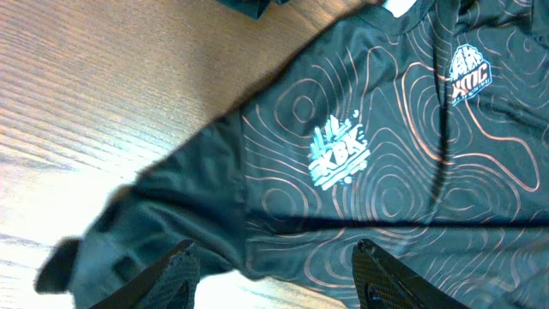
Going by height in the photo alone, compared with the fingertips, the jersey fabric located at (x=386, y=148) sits higher.
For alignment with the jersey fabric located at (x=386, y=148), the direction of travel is right.
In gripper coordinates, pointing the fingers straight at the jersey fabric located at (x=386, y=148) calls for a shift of 11.8 cm right and 5.3 cm down.
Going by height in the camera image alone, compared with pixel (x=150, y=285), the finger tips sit higher.
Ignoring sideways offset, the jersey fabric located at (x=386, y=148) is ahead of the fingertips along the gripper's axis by 20.0 cm.
